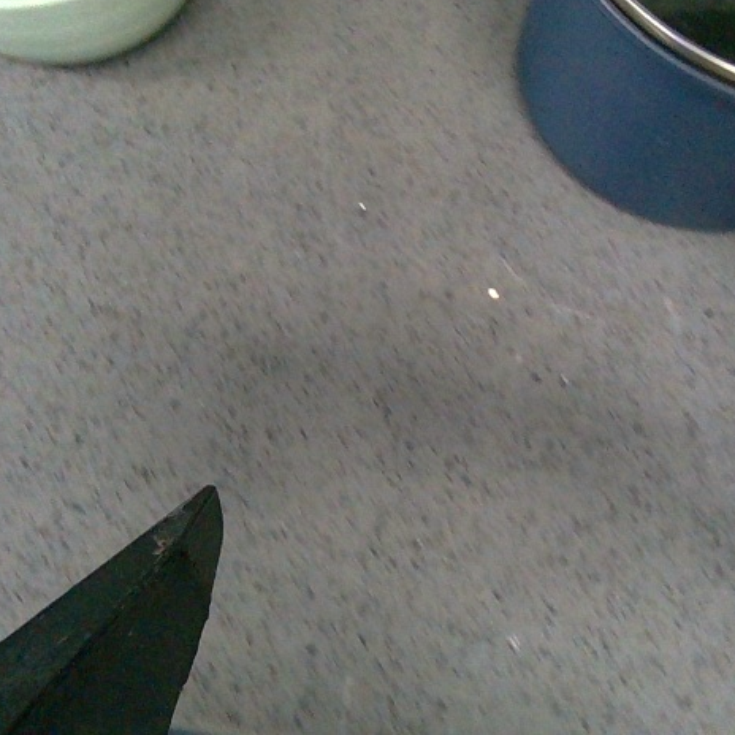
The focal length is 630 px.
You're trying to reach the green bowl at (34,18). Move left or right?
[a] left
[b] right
[a] left
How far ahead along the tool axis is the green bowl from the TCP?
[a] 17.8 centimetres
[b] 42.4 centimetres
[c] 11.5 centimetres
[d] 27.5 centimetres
[a] 17.8 centimetres
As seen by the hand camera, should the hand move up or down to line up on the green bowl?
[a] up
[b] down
[a] up
